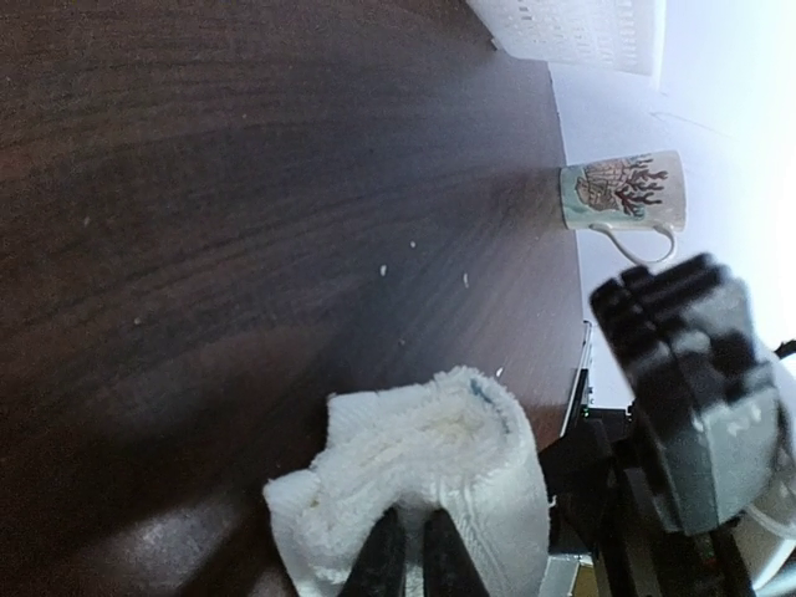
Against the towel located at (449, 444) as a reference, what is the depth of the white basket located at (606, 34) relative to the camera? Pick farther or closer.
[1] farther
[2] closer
[1]
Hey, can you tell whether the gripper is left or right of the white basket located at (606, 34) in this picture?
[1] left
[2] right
[1]
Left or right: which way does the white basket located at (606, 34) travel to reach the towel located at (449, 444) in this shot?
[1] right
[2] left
[2]
